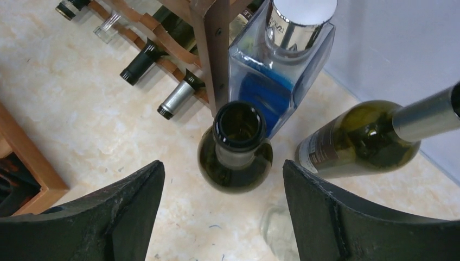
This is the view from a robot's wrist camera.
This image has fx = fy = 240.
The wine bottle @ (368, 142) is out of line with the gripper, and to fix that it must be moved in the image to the left.
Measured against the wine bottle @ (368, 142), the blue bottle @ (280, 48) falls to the left in the image.
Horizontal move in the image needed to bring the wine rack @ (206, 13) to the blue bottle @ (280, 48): right.
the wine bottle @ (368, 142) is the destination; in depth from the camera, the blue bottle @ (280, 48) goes farther
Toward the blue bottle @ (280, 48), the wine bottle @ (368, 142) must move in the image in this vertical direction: up.
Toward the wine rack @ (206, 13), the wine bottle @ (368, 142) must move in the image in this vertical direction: up.
